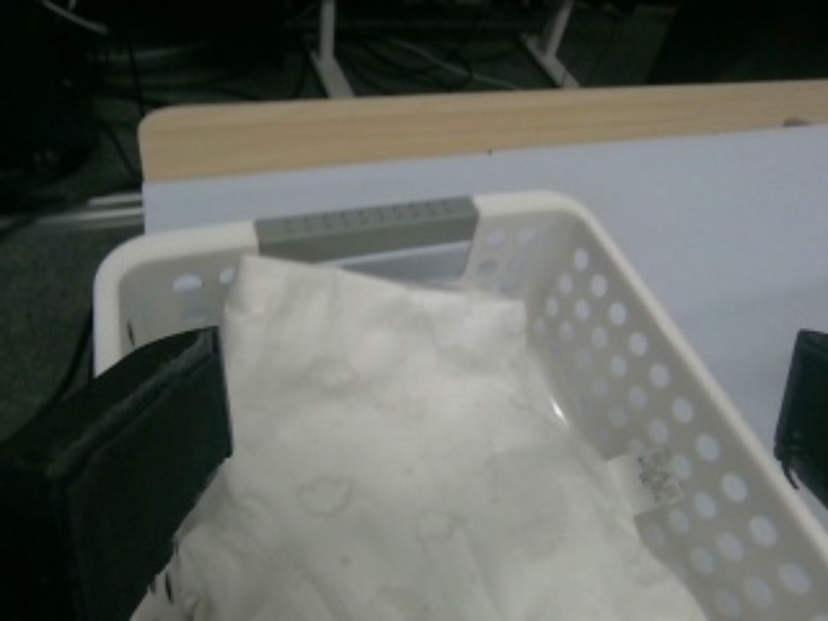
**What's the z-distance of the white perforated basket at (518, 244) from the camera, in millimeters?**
232

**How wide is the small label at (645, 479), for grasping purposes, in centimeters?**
2.0

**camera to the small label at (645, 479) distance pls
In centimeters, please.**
20.5

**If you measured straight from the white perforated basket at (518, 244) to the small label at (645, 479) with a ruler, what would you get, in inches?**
4.0

